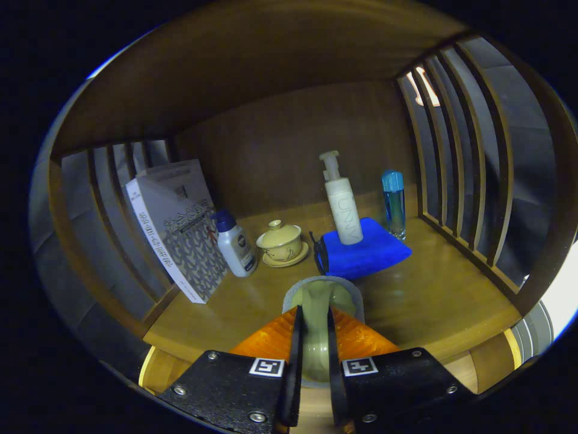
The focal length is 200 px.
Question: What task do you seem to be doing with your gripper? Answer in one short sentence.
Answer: I seem to be moving a greenish, rounded object into or out of the wooden shelf.

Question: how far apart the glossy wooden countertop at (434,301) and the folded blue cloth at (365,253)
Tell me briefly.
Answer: Around 13.6 cm, point to point.

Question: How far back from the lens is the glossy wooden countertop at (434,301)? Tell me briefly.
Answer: 16.4 cm, roughly.

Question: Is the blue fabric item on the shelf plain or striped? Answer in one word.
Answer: Plain

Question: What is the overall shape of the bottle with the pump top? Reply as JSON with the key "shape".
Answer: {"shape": "cylindrical"}

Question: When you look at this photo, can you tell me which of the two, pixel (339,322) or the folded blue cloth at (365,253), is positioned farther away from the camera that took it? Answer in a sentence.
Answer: The folded blue cloth at (365,253) is more distant.

